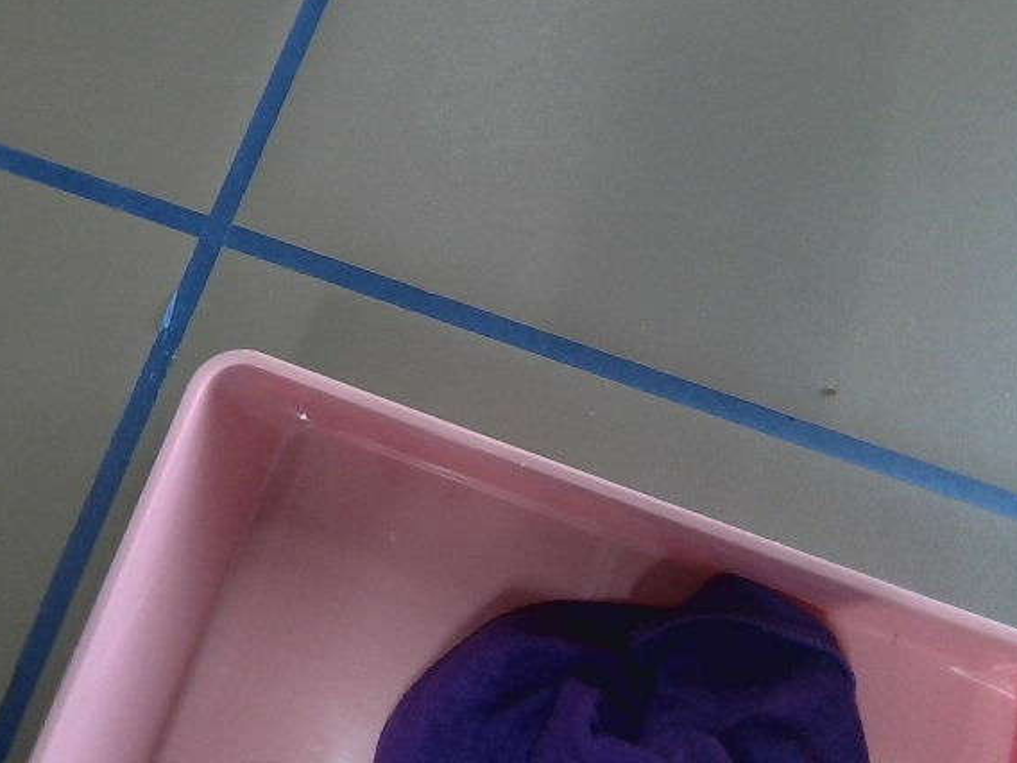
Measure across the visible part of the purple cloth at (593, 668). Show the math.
Physical size ≈ 15.4 cm
Edge pixels: (428, 668), (849, 668)
Size in the image = 849 - 428 = 421 px
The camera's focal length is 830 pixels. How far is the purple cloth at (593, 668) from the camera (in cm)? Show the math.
Distance from the camera = focal length × physical size / size in the image = 830 × 15.4 / 421 = 30.4 cm
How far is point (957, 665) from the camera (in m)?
0.318
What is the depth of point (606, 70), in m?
0.367
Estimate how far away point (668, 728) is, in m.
0.281
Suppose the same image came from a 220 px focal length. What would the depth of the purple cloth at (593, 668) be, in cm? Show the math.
Distance from the camera = focal length × physical size / size in the image = 220 × 15.4 / 421 = 8.0 cm
